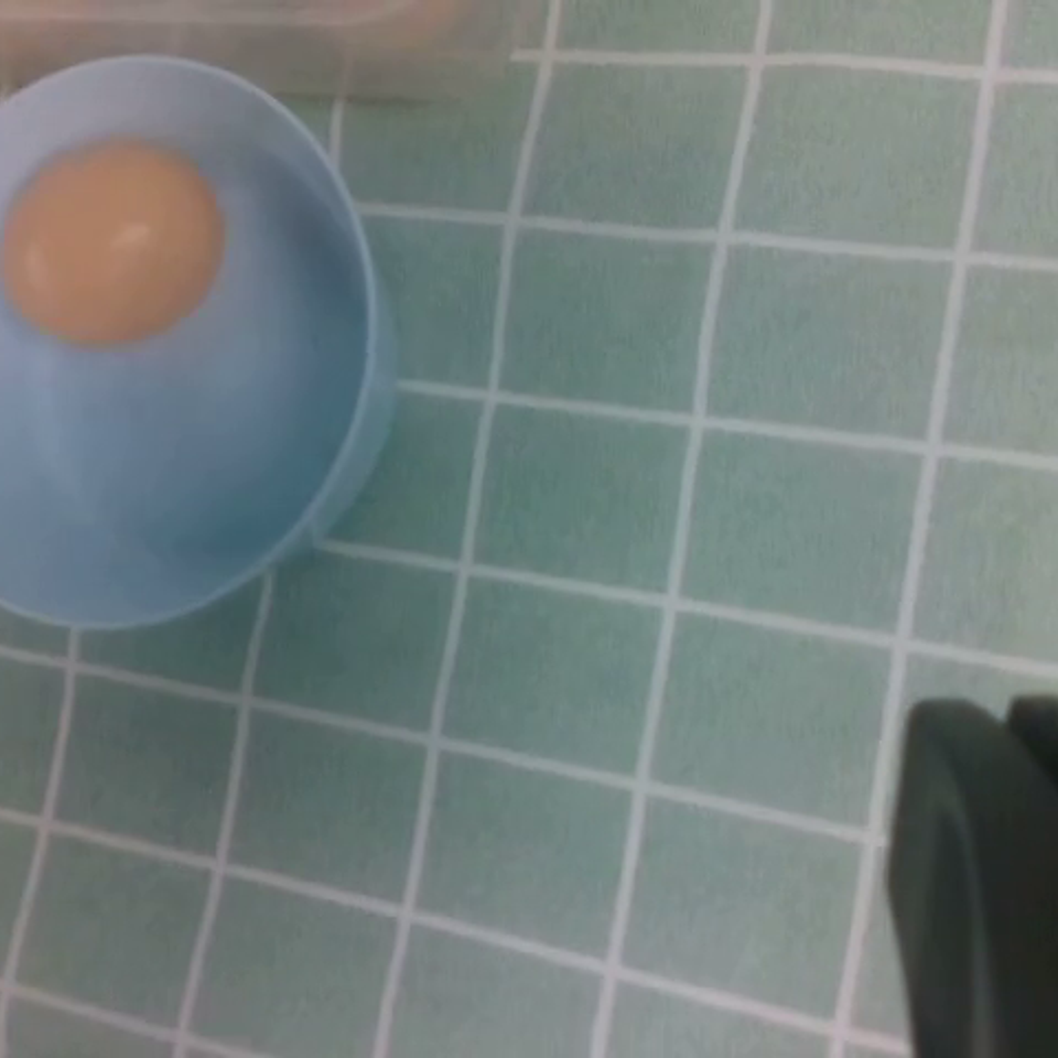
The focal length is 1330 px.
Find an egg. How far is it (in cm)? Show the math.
Location: (113, 236)
Edge pixels: (1, 243), (223, 243)
Apparent size = 223 - 1 = 222 px
Physical size ≈ 4.9 cm
Depth = focal length * physical size / apparent size = 1330 * 4.9 / 222 = 29.4 cm
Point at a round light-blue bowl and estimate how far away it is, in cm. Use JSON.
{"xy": [98, 486], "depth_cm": 32.8}
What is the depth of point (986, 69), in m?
0.28
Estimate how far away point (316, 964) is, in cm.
30.7
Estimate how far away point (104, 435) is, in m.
0.33
